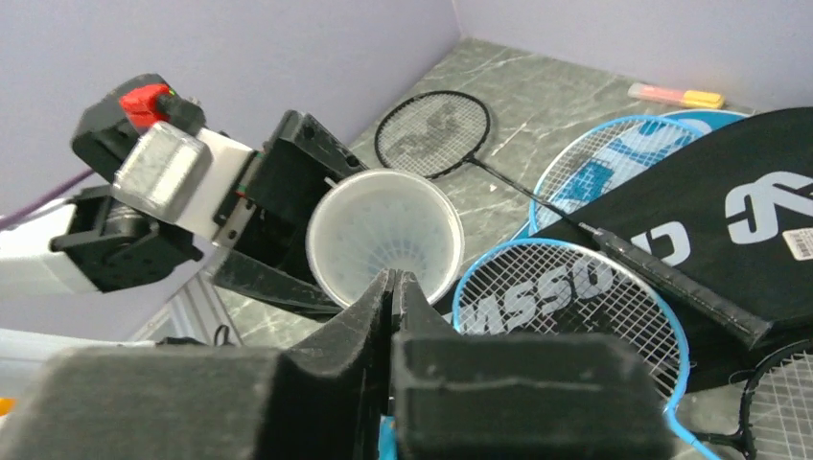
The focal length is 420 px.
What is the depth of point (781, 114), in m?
0.462
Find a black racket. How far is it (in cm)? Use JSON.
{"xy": [772, 436], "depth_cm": 34.9}
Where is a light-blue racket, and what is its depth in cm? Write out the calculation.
Location: (616, 150)
Edge pixels: (539, 197), (669, 119)
Span in pixels = sqrt((669 - 539)**2 + (197 - 119)**2) = 152 px
True span ~ 19.7 cm
Depth = focal length * true span / span in pixels = 420 * 19.7 / 152 = 54.4 cm
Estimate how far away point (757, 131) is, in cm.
46.6
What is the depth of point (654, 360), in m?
0.397
